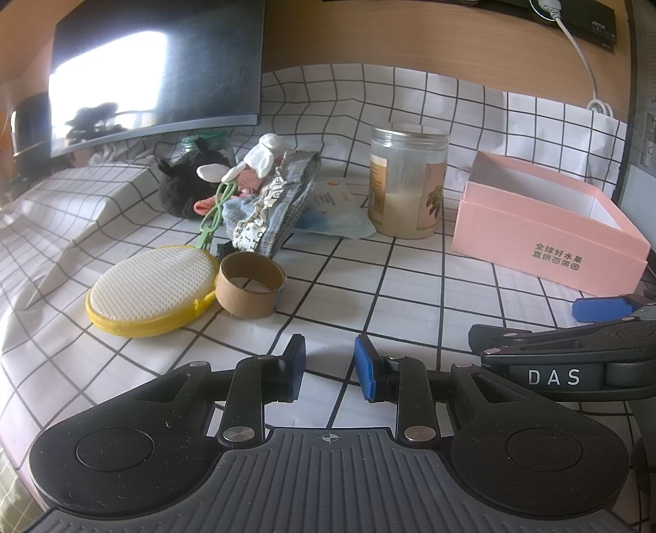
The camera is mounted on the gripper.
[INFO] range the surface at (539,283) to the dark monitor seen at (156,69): 59 cm.
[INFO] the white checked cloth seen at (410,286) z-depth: 22 cm.
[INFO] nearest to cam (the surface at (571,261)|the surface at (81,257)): The surface at (571,261).
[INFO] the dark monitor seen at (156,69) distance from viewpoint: 36 cm.
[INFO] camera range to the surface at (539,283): 22 cm.
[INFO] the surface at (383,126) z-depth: 26 cm.
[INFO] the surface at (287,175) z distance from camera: 25 cm.
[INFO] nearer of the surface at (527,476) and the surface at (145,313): The surface at (527,476).
